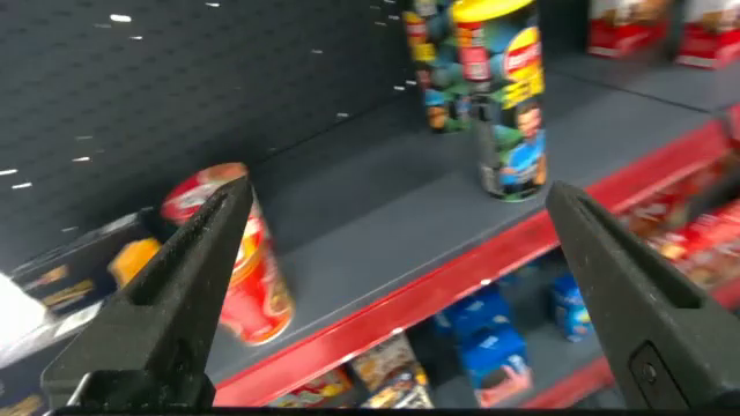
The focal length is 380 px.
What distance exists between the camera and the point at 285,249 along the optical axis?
478 millimetres

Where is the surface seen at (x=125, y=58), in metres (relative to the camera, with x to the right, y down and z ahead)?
(-0.289, -0.185, 0.443)

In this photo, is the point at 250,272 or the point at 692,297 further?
the point at 250,272

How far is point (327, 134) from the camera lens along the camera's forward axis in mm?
582

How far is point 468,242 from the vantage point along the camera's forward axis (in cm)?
39.0

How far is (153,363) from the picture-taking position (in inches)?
2.65

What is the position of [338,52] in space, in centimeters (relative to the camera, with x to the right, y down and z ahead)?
(-4.3, -22.5, 52.4)

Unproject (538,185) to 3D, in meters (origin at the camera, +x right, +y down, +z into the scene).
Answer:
(0.185, -0.031, 0.411)

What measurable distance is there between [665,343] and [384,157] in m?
0.510

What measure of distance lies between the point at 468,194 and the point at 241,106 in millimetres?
328

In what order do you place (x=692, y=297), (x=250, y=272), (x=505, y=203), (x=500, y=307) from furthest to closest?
(x=500, y=307), (x=505, y=203), (x=250, y=272), (x=692, y=297)

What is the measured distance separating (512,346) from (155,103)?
24.13 inches

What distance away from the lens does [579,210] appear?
0.359 ft

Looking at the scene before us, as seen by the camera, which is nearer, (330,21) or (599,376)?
(330,21)

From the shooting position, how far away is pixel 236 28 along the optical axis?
46.6cm

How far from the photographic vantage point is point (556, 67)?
63.0cm

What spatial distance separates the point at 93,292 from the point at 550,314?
75.0cm

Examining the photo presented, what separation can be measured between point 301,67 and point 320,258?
0.876 ft

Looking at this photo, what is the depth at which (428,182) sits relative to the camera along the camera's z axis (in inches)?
19.36

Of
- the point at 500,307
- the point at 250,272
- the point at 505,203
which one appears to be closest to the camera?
the point at 250,272

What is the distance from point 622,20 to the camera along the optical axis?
55.7 cm
